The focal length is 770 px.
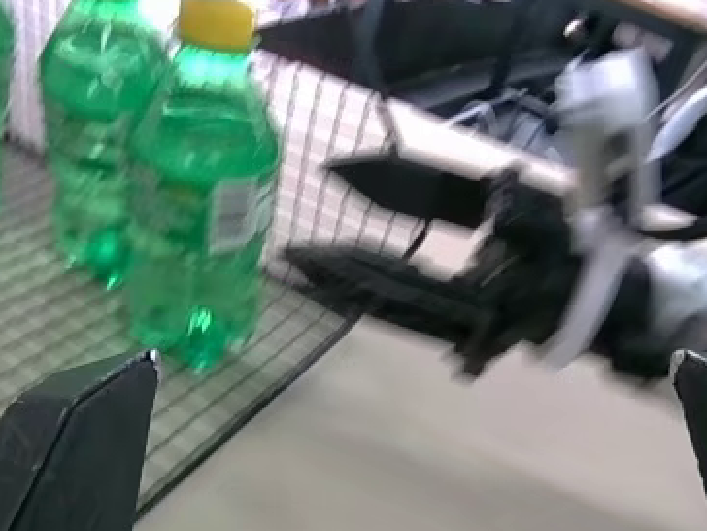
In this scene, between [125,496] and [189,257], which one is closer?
[125,496]

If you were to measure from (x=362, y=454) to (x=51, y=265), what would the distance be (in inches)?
7.41

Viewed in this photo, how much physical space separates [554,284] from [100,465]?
0.833 ft

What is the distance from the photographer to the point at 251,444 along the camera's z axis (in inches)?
12.76

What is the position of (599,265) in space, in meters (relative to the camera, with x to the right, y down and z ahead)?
(0.097, 0.000, 0.306)

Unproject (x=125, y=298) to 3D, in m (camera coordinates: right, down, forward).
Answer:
(-0.114, 0.017, 0.385)

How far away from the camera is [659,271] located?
32.3cm

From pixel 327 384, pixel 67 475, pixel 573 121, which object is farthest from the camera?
pixel 327 384

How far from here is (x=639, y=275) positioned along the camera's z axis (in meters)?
0.32

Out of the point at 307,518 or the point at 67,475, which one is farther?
the point at 307,518

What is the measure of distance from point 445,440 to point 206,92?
183 mm

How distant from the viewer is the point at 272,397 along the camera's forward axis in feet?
1.15

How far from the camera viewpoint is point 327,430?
340 mm

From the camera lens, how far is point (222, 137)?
0.981 feet

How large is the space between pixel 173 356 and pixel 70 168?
0.10m

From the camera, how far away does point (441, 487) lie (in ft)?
1.07

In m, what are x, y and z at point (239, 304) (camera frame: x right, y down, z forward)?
(-0.051, 0.018, 0.343)

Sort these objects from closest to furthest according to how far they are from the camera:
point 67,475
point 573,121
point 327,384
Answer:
point 67,475 < point 573,121 < point 327,384

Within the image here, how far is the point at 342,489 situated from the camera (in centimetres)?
31.4

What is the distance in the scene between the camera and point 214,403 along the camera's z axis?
340 mm

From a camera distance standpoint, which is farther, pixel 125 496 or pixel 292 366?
pixel 292 366

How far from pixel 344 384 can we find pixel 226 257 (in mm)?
91
